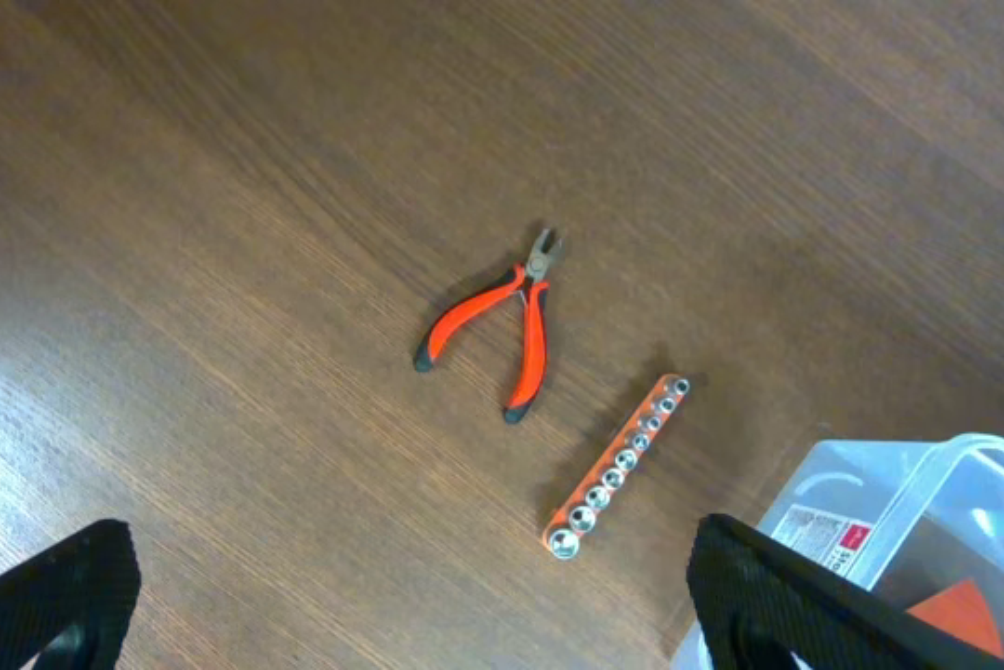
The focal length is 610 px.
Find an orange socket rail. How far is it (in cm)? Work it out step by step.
Position in the image: (575, 518)
Edges: (552, 552), (676, 375)
Apparent span = sqrt((676 - 552)^2 + (552 - 375)^2) = 216 px
Real span: about 12.0 cm
Depth = focal length * real span / apparent span = 610 * 12.0 / 216 = 33.9 cm
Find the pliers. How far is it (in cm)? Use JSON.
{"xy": [521, 280], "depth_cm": 34.5}
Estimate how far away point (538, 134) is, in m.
0.361
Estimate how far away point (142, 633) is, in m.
0.330
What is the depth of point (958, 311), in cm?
35.9
